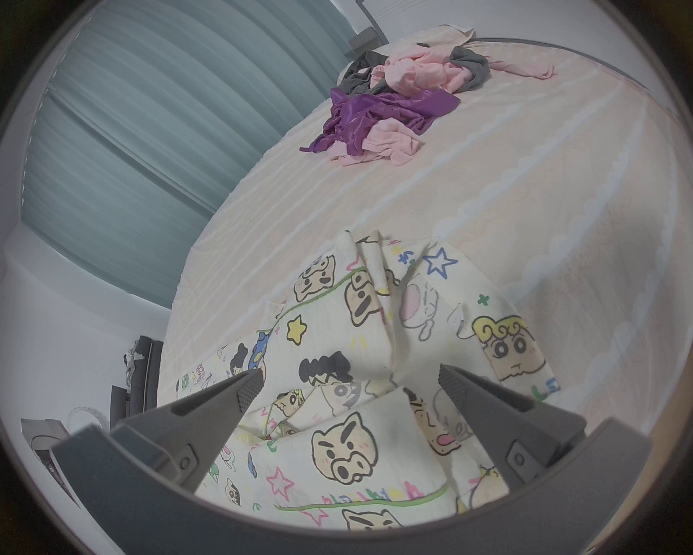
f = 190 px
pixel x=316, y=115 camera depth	66.2 centimeters
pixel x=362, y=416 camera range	9.3 centimeters
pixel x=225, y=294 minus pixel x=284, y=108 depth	-61.3 centimeters
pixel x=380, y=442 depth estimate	7.7 centimeters
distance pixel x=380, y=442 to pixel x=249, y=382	7.3 centimeters
